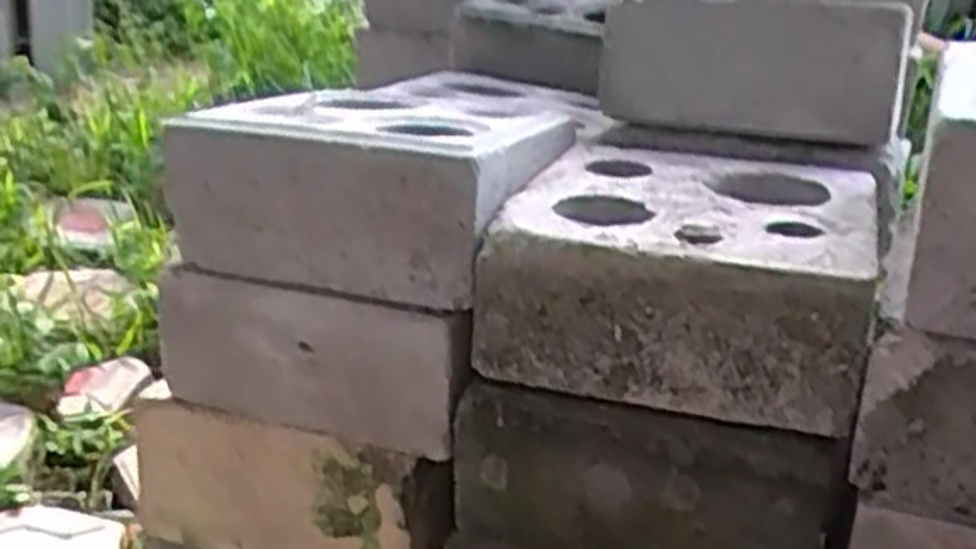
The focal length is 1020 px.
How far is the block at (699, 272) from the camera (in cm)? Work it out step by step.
Edges: (478, 253), (872, 310)
Physical size ≈ 23.9 cm
Apparent size = sqrt((872 - 478)^2 + (310 - 253)^2) = 398 px
Depth = focal length * physical size / apparent size = 1020 * 23.9 / 398 = 61.3 cm
